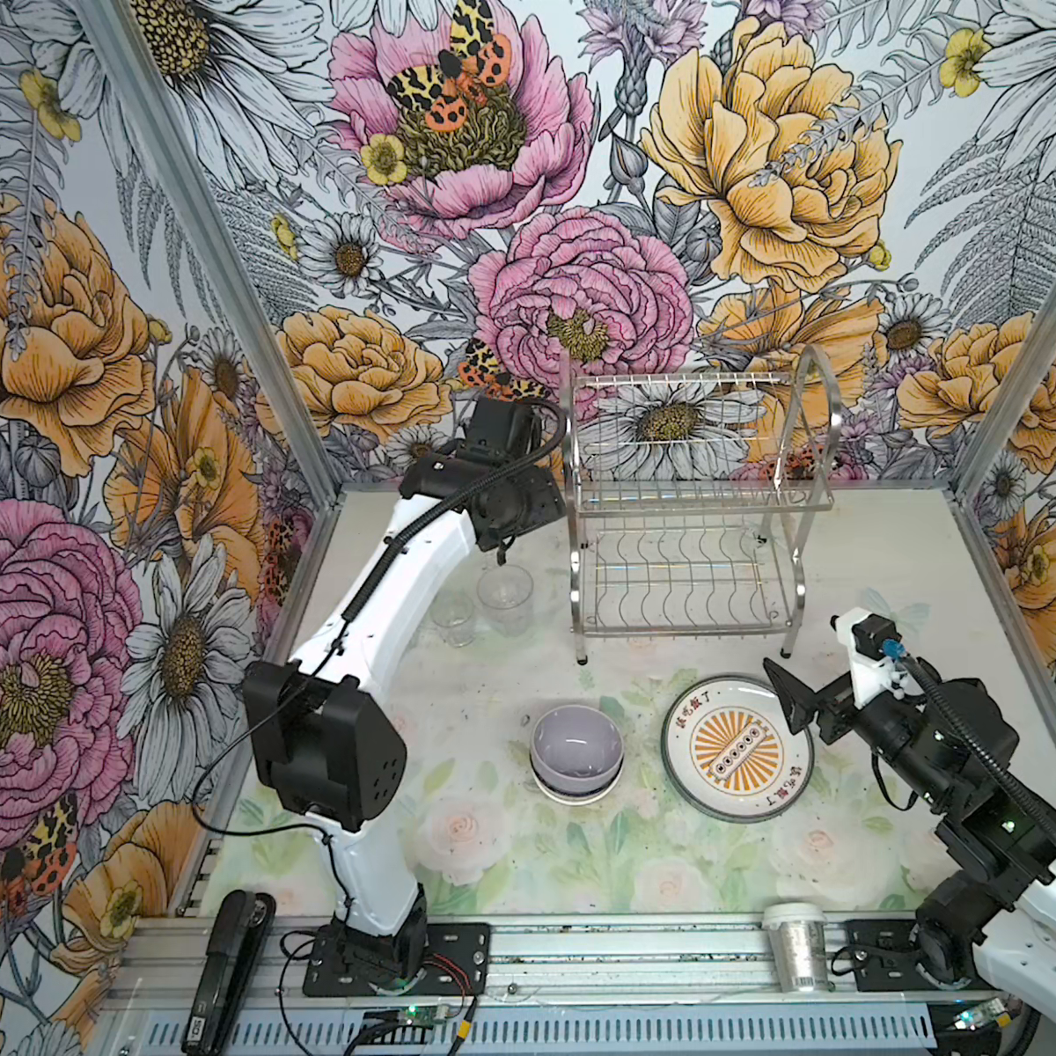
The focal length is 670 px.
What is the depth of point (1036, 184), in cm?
89.0
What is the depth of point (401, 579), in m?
0.532
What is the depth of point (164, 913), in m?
0.823
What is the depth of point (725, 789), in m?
0.862
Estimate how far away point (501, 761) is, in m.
0.908
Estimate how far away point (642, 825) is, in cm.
85.0
